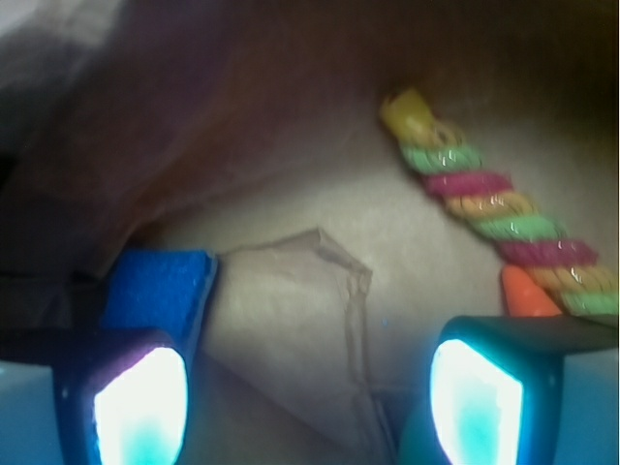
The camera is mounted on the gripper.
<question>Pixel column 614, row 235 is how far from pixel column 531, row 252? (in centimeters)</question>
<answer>about 3.1 centimeters</answer>
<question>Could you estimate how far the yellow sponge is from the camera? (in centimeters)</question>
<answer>yellow sponge not found</answer>
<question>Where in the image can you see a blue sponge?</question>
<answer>column 160, row 286</answer>
